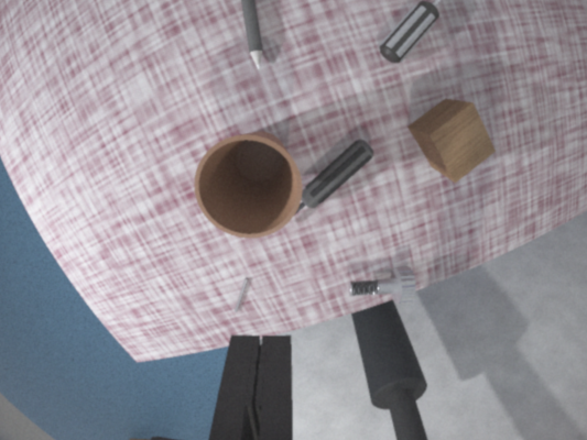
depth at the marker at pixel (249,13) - 19.7 centimeters
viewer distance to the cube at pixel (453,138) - 20.5 centimeters
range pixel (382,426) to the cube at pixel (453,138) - 54.8 centimeters
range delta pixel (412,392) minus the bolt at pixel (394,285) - 8.8 centimeters
